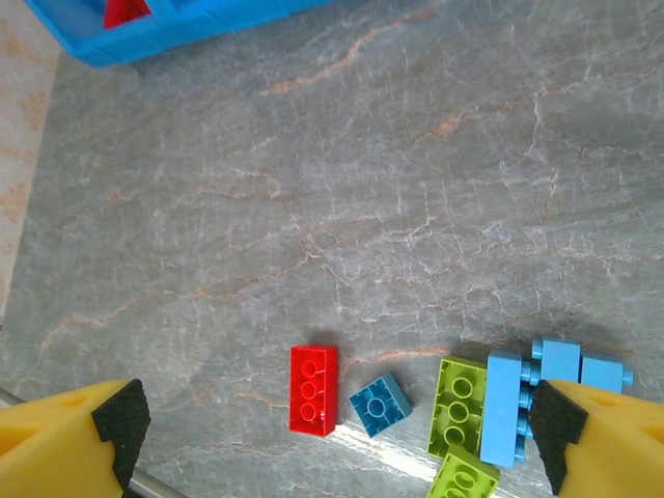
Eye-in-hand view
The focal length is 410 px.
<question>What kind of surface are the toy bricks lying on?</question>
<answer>A grey, marble-patterned surface</answer>
<question>Which one is closer up, the red oblong brick located at [312, 389] or point [92, 140]?</question>
<answer>the red oblong brick located at [312, 389]</answer>
<question>Would point [289, 293] be farther from the viewpoint than point [632, 447]? True or false?</question>
<answer>true</answer>
<question>Please determine how far apart the red oblong brick located at [312, 389] and point [155, 36] are.</question>
<answer>approx. 366 mm</answer>
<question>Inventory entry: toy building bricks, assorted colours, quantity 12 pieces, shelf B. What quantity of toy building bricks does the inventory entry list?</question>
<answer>The entry lists 12 pieces.</answer>
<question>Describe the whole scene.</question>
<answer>Several toy building bricks in red, blue and lime green lie near the bottom of the view. A blue container with something red inside is partly visible at the top left. Yellow and black gripper fingers reach in from the lower left and right.</answer>
<question>Which is nearer to the camera, would you say: the small darker-blue square brick located at [379, 404] or point [155, 36]?</question>
<answer>the small darker-blue square brick located at [379, 404]</answer>
